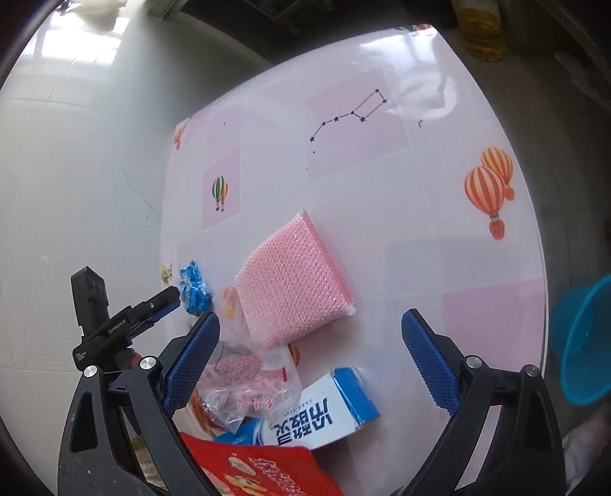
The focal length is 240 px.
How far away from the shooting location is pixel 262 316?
203mm

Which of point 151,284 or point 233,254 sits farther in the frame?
point 151,284

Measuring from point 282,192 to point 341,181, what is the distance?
6.7 cm

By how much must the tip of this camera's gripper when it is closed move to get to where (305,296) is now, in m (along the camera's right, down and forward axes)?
(-0.006, -0.002, 0.050)

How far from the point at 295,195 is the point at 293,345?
14.1 cm

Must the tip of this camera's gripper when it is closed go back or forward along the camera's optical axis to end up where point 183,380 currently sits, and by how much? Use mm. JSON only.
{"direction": "back", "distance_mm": 56}

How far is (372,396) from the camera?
0.522ft

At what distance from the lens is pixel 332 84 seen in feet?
0.659

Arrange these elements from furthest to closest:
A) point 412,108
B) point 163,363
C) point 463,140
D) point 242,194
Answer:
point 242,194 → point 412,108 → point 463,140 → point 163,363

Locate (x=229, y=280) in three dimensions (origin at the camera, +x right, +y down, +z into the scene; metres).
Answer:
(-0.099, 0.035, 0.272)

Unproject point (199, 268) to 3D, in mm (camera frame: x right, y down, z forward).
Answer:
(-166, 24, 319)

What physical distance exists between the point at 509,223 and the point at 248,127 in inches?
12.03

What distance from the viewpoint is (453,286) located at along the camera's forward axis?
13.4 cm

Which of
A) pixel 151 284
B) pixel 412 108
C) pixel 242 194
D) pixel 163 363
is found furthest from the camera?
pixel 151 284

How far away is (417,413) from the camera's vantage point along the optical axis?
135 millimetres

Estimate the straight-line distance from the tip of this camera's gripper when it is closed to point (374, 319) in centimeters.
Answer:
6.0

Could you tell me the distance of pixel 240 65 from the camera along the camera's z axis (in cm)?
70.3

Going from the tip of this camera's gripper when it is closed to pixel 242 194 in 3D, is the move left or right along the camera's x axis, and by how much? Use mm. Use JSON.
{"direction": "left", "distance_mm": 84}

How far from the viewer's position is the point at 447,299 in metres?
0.136

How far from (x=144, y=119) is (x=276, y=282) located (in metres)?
0.593

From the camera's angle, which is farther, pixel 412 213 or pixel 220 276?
pixel 220 276

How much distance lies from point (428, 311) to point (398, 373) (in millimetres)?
53

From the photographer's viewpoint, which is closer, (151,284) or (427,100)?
(427,100)

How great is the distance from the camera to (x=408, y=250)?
0.508ft

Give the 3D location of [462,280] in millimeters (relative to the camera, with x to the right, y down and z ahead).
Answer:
(99, 19, 131)

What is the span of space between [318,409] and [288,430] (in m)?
0.037

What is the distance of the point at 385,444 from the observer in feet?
0.475
